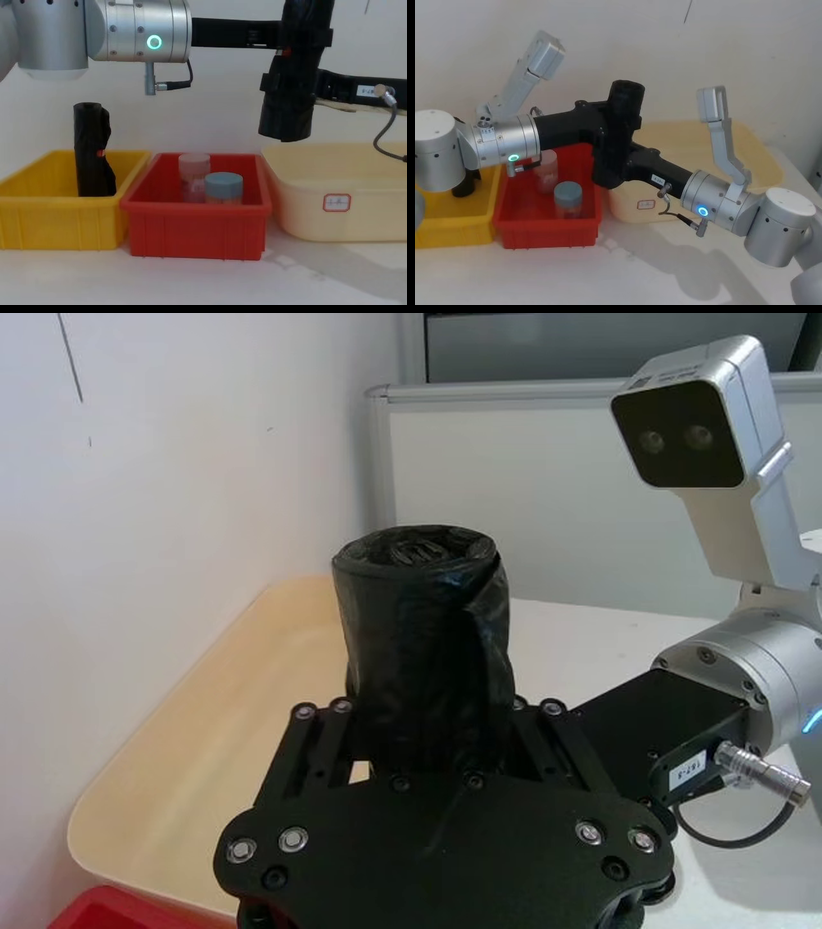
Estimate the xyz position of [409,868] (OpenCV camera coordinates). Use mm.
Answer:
(0, 52, 106)

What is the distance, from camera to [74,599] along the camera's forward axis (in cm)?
33.6

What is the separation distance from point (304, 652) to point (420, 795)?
48.9 centimetres

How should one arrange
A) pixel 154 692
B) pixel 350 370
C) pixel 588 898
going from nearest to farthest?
1. pixel 588 898
2. pixel 154 692
3. pixel 350 370

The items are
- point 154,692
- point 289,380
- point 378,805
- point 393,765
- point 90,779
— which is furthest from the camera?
point 289,380

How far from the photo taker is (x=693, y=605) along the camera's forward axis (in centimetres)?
86.8

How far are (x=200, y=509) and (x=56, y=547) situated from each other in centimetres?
14.8

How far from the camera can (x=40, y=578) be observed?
0.311 m

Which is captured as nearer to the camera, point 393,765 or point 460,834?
point 460,834

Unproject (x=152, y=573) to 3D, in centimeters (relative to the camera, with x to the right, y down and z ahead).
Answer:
(-20.7, -4.0, 40.4)

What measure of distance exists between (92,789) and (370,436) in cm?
66.9

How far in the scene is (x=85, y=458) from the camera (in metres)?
0.332

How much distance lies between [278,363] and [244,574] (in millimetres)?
234

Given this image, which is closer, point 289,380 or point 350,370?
point 289,380

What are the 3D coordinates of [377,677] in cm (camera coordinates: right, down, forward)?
(-0.9, 1.5, 13.9)

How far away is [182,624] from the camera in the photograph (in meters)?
0.448

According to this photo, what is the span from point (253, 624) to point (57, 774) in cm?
24.5

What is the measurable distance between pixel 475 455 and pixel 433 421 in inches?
3.40

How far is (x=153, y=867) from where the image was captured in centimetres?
39.4

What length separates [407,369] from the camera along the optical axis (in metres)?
1.017

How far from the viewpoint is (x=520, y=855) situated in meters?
0.105

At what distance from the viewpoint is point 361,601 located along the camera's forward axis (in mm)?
129

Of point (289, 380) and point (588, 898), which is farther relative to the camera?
point (289, 380)
